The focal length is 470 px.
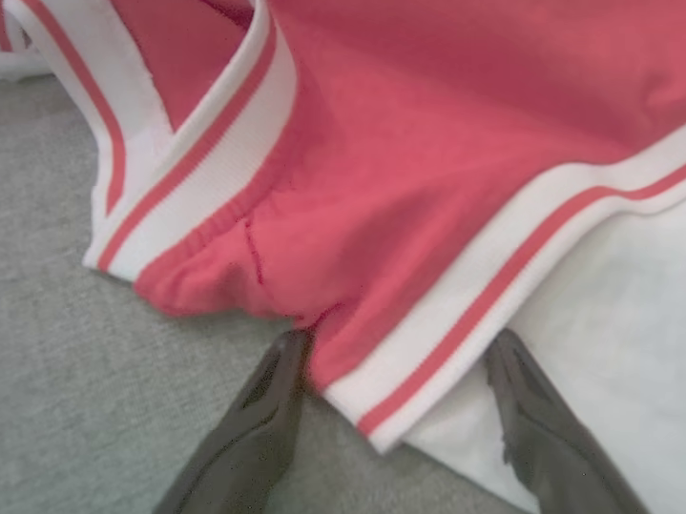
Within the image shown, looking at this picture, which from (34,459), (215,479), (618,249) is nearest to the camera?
(215,479)

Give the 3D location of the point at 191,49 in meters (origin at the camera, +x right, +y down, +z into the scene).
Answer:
(-0.041, -0.056, 0.138)

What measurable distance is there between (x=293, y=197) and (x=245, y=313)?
0.100 ft

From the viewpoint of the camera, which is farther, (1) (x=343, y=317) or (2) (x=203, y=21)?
(2) (x=203, y=21)

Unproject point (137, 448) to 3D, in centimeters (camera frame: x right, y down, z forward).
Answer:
(-3.9, 3.6, 8.8)

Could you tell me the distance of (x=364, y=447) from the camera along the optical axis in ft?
0.302

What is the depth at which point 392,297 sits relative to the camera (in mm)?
99

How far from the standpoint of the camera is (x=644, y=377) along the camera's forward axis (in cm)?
9.6

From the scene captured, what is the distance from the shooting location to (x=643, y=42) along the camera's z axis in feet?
0.410

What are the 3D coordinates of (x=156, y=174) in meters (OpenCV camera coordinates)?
(-0.042, -0.018, 0.114)

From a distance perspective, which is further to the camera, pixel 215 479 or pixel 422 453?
pixel 422 453

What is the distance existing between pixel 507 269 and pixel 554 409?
0.034 metres

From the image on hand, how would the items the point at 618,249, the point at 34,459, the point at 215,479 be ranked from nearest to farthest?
1. the point at 215,479
2. the point at 34,459
3. the point at 618,249

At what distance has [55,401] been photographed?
3.73 inches

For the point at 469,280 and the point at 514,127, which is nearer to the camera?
the point at 469,280

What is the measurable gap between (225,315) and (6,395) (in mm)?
45

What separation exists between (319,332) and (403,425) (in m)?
0.028

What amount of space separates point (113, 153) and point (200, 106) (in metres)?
0.034

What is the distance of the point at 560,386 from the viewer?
97 mm

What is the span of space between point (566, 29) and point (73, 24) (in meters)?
0.132

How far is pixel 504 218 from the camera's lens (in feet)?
0.345

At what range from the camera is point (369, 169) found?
0.393 feet

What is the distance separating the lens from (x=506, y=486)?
0.278 ft
